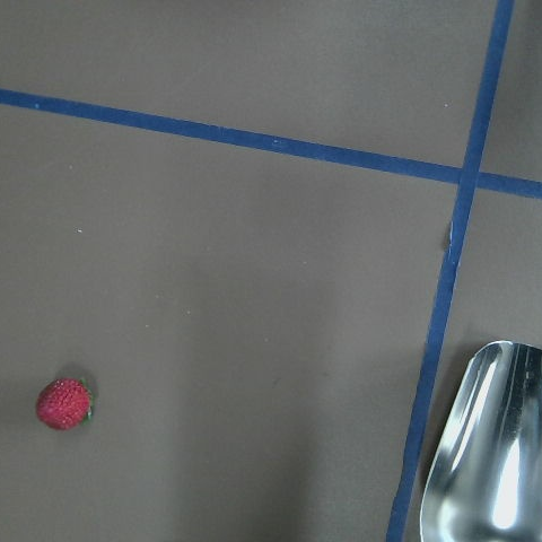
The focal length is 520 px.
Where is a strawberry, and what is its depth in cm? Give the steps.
Location: (64, 401)
Edges: (64, 378), (64, 429)
Apparent span = 429 − 378 = 51 px
True span ≈ 3.1 cm
Distance = focal length × true span / apparent span = 520 × 3.1 / 51 = 31.6 cm
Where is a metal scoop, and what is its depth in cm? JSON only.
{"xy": [514, 474], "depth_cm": 30.0}
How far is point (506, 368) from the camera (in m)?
0.309
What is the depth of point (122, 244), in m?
0.346
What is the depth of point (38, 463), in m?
0.353
